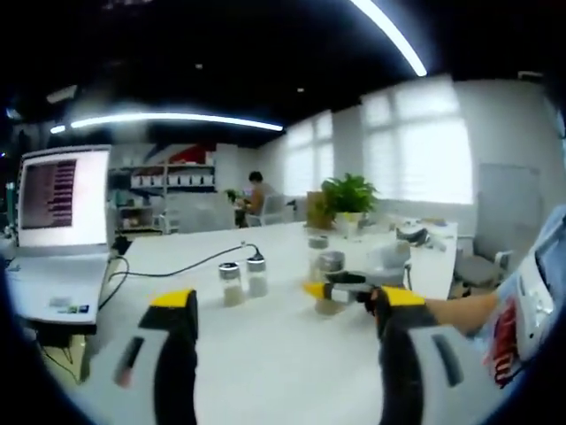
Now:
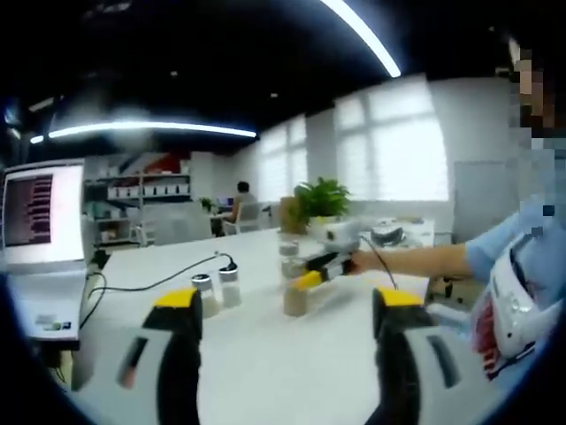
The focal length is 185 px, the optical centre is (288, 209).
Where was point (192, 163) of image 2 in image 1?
[217, 154]
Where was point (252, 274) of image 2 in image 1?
[280, 266]
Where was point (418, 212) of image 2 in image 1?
[442, 214]
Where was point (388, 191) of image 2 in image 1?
[413, 191]
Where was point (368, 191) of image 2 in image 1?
[393, 190]
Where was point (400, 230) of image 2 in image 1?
[424, 231]
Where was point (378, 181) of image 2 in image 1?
[403, 180]
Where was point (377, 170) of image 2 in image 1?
[403, 169]
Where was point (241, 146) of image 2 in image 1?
[267, 139]
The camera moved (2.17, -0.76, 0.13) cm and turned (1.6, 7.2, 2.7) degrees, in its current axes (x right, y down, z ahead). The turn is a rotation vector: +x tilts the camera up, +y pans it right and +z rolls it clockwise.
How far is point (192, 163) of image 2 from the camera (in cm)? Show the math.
Match in image 1: (217, 154)
Lens distortion: too large to triangulate
Depth ≈ 464.7 cm
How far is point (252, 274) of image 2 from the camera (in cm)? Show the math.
Match in image 1: (280, 266)
Lens distortion: small
Without the rotation = (280, 266) rotated by (-1.6, -7.2, -2.7) degrees = (259, 273)
Shift in x = 259 - 252 = 7 px, too small to triangulate
Depth ≈ 58.2 cm
